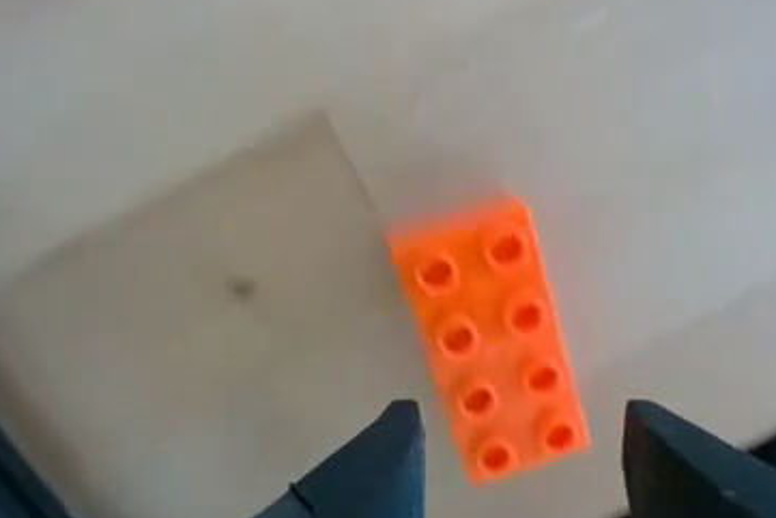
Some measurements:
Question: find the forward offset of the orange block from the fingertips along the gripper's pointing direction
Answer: 6.1 centimetres

